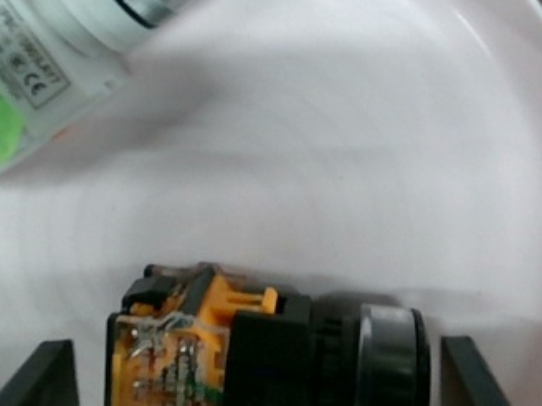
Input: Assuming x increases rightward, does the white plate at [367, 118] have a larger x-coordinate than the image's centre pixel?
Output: yes
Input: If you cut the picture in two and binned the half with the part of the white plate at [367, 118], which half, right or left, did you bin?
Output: right
